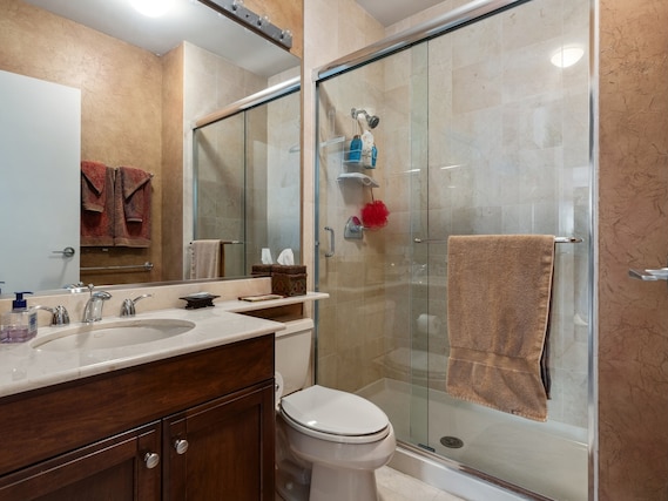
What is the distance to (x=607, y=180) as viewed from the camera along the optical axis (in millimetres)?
1321

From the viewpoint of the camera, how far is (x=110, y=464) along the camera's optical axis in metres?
0.76

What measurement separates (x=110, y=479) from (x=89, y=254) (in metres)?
0.74

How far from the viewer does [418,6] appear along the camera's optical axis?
8.11ft

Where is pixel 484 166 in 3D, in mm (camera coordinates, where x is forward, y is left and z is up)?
(2247, -909, 514)

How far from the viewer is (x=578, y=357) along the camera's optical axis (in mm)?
1958

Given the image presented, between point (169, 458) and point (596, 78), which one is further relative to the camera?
point (596, 78)

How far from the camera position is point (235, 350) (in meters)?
1.00

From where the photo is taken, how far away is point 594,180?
4.41ft

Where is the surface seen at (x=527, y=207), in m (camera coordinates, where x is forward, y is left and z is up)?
(2.10, -1.09, 0.25)

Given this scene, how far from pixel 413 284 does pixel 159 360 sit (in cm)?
179

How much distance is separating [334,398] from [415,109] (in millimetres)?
1811

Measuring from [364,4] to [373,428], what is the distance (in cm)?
254

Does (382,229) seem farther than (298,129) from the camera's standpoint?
Yes

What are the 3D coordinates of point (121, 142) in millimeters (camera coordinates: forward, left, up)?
(1277, 767, 389)

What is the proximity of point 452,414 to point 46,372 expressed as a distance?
6.47 ft

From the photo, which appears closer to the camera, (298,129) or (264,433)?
(264,433)

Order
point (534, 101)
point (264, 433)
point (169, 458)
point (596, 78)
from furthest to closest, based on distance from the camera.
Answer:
point (534, 101) → point (596, 78) → point (264, 433) → point (169, 458)

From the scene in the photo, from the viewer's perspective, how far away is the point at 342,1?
7.45 ft

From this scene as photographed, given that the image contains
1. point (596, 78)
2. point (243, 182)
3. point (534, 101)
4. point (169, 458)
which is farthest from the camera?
point (534, 101)

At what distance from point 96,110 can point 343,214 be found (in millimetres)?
1408

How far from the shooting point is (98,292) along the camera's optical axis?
1.13 meters

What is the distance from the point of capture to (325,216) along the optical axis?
2.17m
